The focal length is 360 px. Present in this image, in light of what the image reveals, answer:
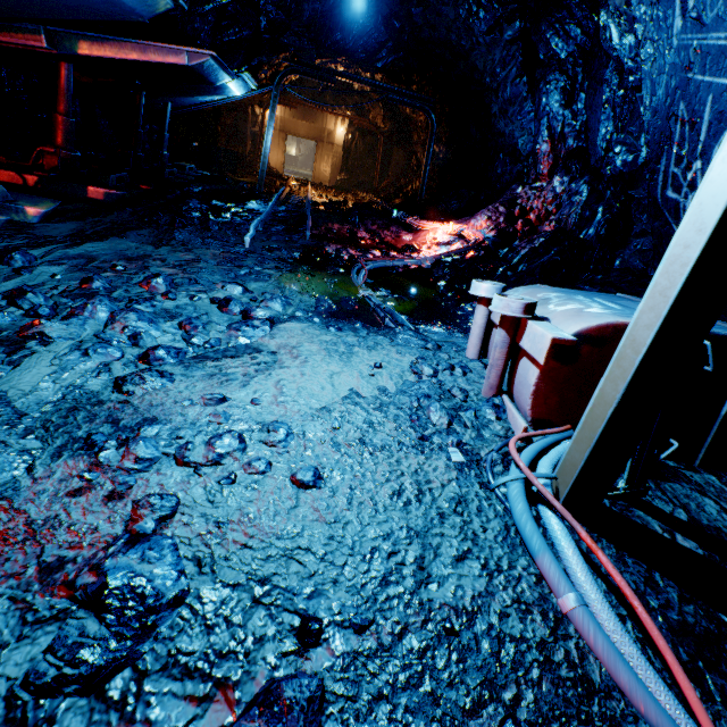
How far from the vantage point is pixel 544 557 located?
133cm

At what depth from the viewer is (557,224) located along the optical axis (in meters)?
5.82

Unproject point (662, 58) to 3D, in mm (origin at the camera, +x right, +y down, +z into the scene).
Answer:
(2252, -2294, 2734)

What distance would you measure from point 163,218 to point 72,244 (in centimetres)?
210

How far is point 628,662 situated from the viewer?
109 centimetres

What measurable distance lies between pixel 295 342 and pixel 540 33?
742cm

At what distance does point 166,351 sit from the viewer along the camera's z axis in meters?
2.19

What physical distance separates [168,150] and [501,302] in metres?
13.9

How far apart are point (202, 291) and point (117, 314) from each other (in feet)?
2.99

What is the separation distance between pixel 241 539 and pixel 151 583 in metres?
0.27

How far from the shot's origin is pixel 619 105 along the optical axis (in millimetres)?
4875

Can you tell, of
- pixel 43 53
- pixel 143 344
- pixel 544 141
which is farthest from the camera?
pixel 544 141

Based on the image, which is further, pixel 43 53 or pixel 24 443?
pixel 43 53

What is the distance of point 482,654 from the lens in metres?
1.05

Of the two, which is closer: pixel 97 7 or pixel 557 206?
pixel 97 7

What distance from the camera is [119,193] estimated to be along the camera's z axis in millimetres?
5445

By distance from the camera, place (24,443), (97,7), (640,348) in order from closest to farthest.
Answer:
(640,348) → (24,443) → (97,7)

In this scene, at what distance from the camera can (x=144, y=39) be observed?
4891 millimetres

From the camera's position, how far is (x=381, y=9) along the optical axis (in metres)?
7.67

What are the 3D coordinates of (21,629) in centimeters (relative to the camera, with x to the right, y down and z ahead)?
(-85, 66, 90)

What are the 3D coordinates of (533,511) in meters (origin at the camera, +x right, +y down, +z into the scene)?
(0.74, 0.65, 1.59)

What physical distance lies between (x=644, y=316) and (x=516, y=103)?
8.60m

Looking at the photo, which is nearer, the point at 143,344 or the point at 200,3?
the point at 143,344
